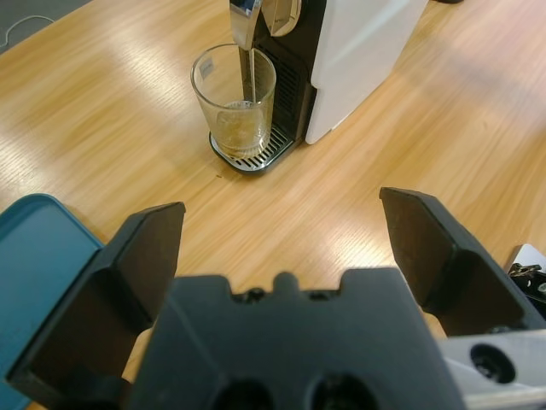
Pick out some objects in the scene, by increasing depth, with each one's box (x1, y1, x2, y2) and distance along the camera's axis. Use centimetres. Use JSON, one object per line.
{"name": "white coffee machine", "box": [211, 0, 427, 174], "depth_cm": 19.3}
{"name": "blue tray", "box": [0, 194, 103, 410], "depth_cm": 26.5}
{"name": "clear glass cup", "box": [191, 44, 276, 159], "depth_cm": 27.6}

